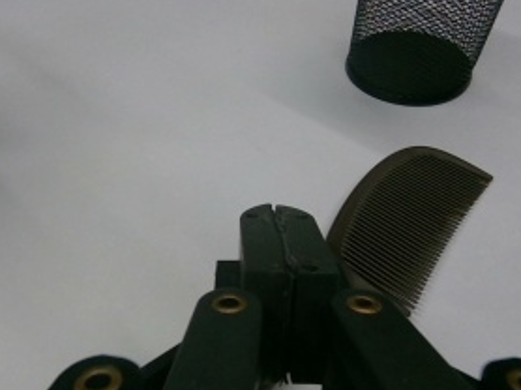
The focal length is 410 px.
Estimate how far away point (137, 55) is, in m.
0.32
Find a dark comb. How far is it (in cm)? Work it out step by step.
Pixel: (407, 222)
Opposite edges: (355, 188), (446, 243)
Apparent span = sqrt((446 - 355)**2 + (243 - 188)**2) = 106 px
Actual span ~ 5.1 cm
Depth = focal length * actual span / apparent span = 410 * 5.1 / 106 = 19.7 cm
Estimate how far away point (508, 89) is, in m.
0.26
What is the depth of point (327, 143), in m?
0.24
